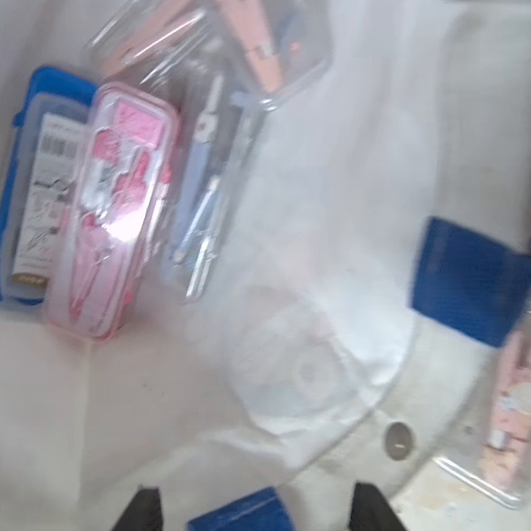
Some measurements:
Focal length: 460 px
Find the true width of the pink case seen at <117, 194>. 0.052 metres
